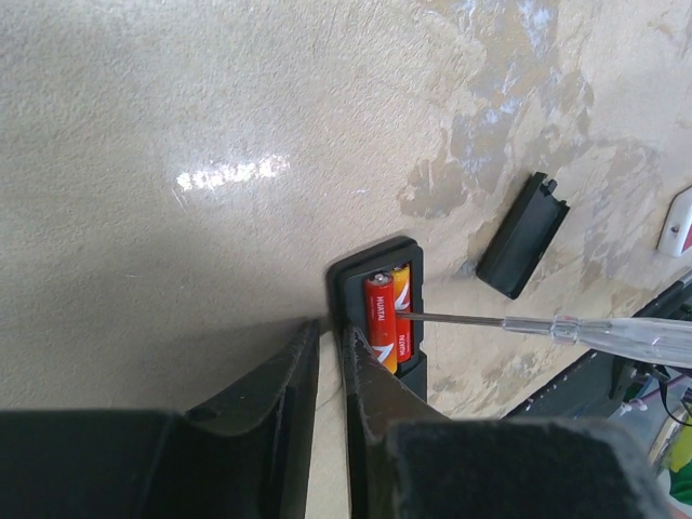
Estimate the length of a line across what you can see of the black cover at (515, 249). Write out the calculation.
True span ≈ 6.0 cm
Endpoints: (493, 288), (556, 182)
Span in the image = √((556 - 493)² + (288 - 182)²) = 123 px
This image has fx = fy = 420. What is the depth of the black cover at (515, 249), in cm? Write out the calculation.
Depth = focal length · true span / span in the image = 420 · 6.0 / 123 = 20.5 cm
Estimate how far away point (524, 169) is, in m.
0.192
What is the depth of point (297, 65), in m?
0.112
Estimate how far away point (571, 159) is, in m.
0.213
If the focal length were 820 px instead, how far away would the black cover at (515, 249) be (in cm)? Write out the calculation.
Depth = focal length · true span / span in the image = 820 · 6.0 / 123 = 40.0 cm
